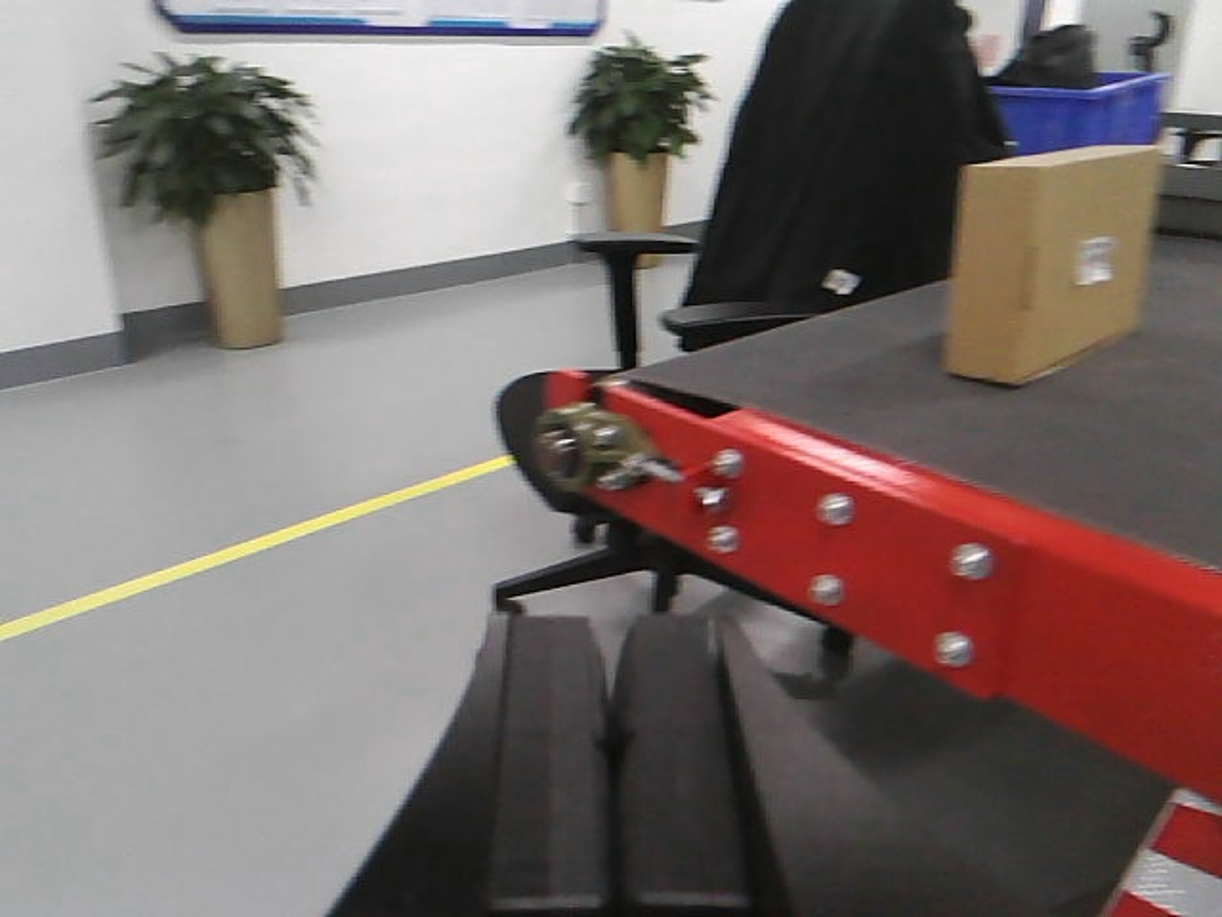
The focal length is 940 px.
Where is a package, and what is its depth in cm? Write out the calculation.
Position in the image: (1053, 256)
Endpoints: (1038, 378), (1064, 152)
Size in pixels = √((1064 - 1038)² + (378 - 152)²) = 227 px
Actual size ≈ 17.8 cm
Distance = focal length · actual size / size in pixels = 940 · 17.8 / 227 = 73.7 cm
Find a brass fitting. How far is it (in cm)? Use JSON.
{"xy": [583, 444], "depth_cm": 72.0}
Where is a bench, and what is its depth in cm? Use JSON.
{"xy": [898, 373], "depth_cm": 79.3}
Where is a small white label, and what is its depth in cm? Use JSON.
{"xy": [1096, 260], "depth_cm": 76.1}
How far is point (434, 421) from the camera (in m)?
2.81
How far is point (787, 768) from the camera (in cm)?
8.8
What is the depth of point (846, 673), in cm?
167.7
